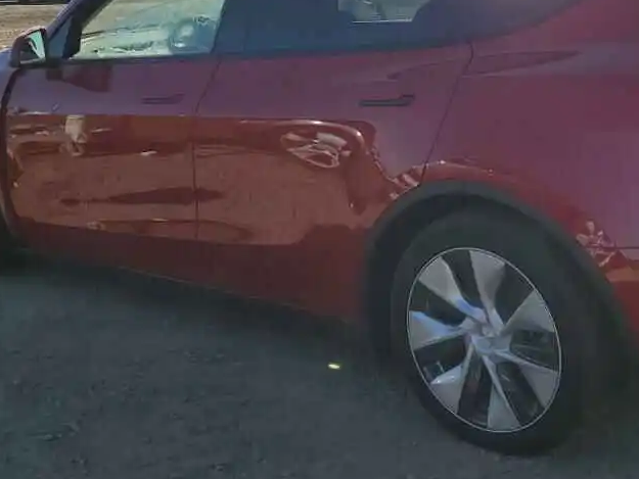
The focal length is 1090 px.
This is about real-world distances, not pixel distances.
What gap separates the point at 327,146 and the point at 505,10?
748mm

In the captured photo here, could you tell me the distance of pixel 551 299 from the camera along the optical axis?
3.06 metres

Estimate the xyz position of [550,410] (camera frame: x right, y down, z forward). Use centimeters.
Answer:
(67, 49, 315)

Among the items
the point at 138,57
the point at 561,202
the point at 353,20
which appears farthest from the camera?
the point at 138,57

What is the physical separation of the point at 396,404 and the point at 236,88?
4.07 ft

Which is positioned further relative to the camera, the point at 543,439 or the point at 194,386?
the point at 194,386

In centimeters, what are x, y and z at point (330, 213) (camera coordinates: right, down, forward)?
(4, -9, 365)

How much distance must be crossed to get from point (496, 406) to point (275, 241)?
1.02m

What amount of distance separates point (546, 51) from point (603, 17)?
19 cm

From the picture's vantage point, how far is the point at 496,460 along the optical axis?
333 centimetres

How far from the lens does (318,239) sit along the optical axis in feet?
12.2

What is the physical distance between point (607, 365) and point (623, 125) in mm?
688

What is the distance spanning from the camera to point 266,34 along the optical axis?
3889 mm

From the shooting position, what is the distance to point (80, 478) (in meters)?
3.41

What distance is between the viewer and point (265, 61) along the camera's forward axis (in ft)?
12.6

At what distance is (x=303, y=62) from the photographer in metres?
3.72

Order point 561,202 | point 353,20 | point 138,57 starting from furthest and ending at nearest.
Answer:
point 138,57 > point 353,20 > point 561,202

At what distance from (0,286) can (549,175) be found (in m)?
3.13

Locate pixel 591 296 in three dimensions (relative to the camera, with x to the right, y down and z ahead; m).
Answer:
(0.76, 0.16, 3.03)

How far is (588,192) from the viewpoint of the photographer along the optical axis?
292cm

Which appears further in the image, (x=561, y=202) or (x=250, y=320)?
(x=250, y=320)

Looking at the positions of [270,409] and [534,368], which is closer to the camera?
[534,368]

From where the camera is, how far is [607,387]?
10.1 feet
